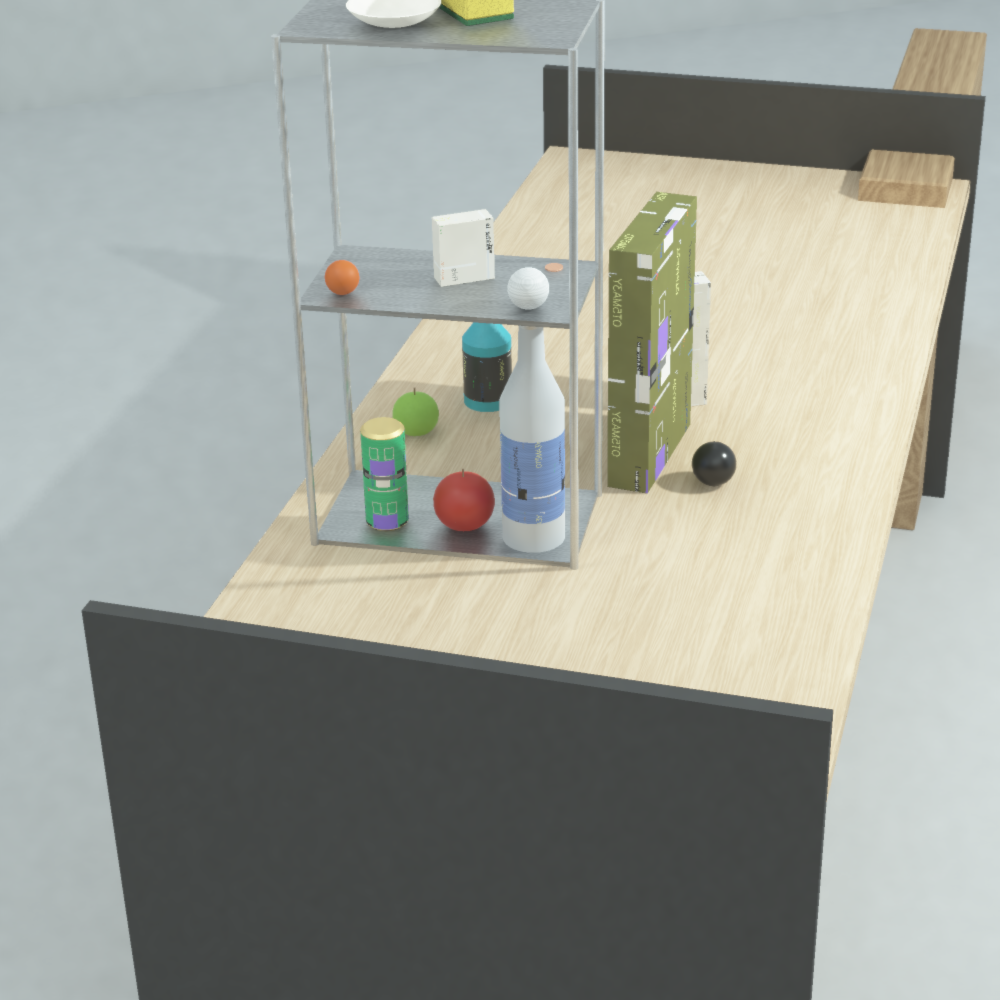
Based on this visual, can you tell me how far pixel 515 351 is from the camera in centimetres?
294.4

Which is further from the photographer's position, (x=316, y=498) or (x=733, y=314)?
(x=733, y=314)

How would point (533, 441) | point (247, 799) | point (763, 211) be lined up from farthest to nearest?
1. point (763, 211)
2. point (533, 441)
3. point (247, 799)

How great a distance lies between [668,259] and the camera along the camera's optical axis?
2.494 meters

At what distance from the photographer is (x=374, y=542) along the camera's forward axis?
8.151ft

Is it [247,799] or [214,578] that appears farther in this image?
[214,578]

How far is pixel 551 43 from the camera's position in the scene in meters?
2.137

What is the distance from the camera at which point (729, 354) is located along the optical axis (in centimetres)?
292.1

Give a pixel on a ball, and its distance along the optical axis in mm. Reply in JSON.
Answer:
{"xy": [528, 288], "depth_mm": 2281}

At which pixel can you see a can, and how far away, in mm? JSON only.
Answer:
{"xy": [384, 473], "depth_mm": 2461}

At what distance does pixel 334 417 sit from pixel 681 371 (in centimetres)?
156.9

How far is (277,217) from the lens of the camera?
5.020m

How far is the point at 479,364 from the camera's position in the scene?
9.021ft

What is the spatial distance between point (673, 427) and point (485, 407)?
277 millimetres

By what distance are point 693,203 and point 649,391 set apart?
0.823ft

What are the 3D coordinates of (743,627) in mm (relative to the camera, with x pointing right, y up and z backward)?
(276, -144, -2321)

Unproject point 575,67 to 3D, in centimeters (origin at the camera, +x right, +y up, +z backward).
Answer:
(7.8, 44.8, -212.4)

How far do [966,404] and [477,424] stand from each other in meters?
1.659

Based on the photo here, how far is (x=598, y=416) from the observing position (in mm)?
2523
